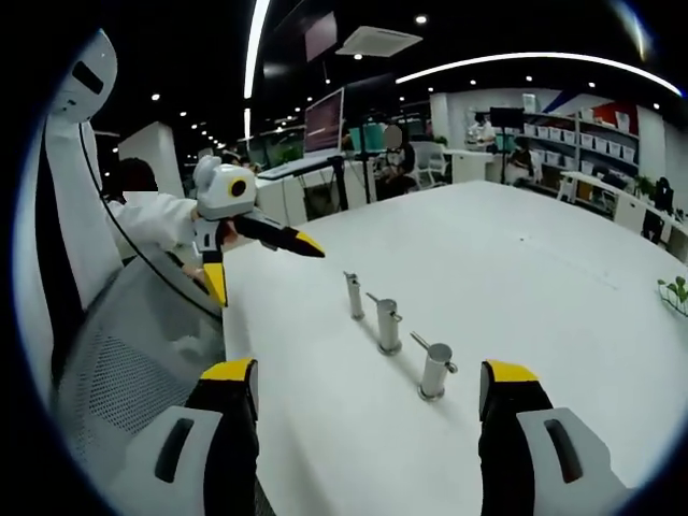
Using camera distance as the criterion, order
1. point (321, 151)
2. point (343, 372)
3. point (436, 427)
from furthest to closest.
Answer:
point (321, 151), point (343, 372), point (436, 427)

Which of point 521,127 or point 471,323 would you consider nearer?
point 471,323

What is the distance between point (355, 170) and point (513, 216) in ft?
5.819

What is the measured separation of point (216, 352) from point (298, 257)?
256 mm

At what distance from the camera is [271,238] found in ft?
0.977

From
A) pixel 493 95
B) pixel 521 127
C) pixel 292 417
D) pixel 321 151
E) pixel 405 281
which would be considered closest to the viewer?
pixel 292 417

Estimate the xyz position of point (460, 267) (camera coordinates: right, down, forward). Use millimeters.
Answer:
(174, 6, 363)

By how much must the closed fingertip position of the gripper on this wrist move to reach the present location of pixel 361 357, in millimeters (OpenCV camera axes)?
(0, 41, 110)

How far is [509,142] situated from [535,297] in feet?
12.896

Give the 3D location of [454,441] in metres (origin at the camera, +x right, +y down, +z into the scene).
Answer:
(0.080, 0.149, 0.136)

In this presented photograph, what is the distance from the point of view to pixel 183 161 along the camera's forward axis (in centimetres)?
389.8

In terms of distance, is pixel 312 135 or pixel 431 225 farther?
pixel 312 135

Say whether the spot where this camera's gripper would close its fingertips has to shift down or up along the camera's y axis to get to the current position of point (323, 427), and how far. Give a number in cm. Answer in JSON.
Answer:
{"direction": "down", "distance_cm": 8.6}

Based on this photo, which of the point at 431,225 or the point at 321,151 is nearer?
the point at 431,225

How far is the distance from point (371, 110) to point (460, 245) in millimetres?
1802

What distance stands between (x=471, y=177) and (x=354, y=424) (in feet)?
11.959

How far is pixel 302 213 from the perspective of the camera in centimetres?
212.5

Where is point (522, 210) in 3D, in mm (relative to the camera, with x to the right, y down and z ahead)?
(533, -173, 588)

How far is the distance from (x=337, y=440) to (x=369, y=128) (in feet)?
6.763

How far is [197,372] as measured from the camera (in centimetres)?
22.2

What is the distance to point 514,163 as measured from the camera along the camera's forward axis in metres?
3.090

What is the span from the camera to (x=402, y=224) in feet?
1.837

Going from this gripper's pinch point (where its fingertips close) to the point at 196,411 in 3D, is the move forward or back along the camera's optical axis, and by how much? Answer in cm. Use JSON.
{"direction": "back", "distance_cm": 5.1}

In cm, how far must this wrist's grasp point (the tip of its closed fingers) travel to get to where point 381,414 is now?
8.9

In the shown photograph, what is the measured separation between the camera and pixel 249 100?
368.2cm

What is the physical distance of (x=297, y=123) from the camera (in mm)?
4575

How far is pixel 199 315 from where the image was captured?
29.1 cm
